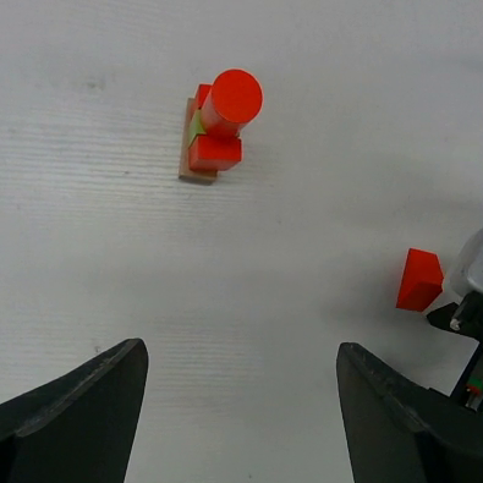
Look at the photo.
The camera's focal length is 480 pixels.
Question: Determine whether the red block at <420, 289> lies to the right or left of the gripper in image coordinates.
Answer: right

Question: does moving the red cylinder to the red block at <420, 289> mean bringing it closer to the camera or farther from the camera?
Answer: farther

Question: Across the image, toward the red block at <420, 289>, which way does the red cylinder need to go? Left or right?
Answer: right

